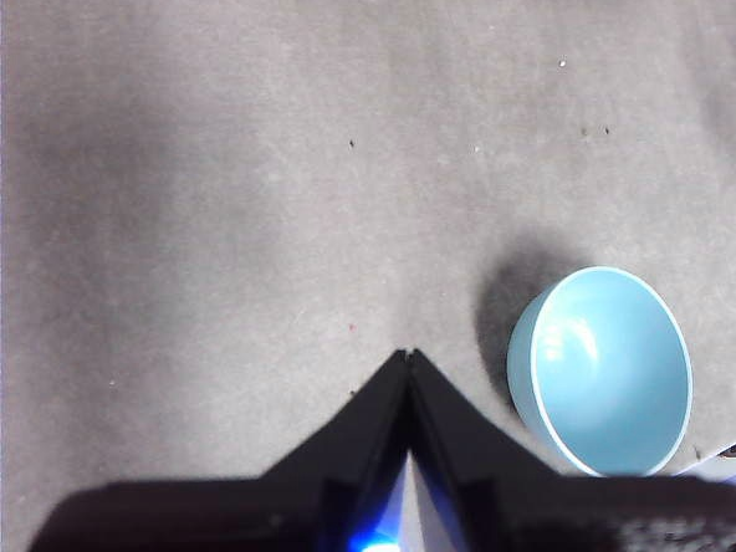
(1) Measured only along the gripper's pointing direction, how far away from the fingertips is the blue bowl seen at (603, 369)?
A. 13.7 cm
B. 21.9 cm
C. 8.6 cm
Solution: B.
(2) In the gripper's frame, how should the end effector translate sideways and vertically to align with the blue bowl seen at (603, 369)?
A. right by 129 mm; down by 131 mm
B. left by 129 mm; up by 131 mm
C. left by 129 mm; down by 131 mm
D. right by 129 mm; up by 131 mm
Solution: A.
